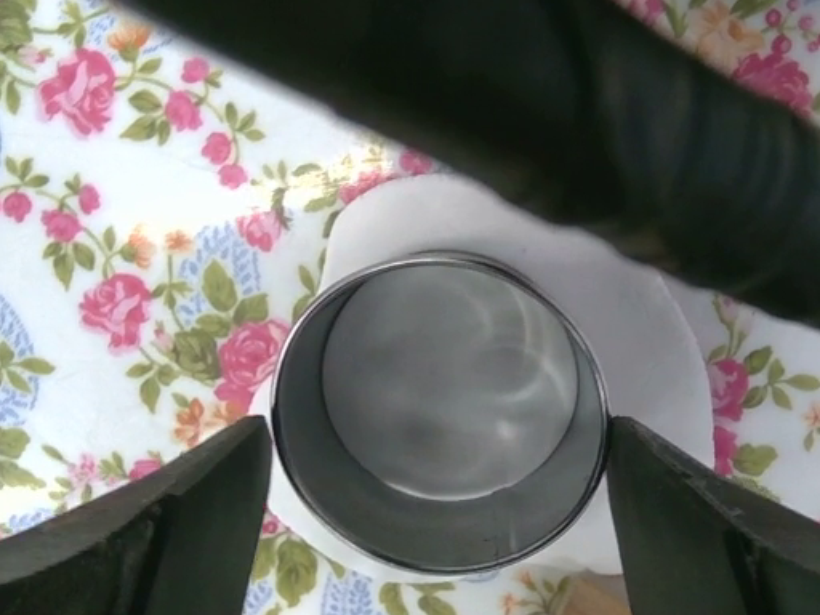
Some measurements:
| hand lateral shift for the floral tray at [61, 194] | 0.09m left |
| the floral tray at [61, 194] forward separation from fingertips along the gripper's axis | 0.06m |
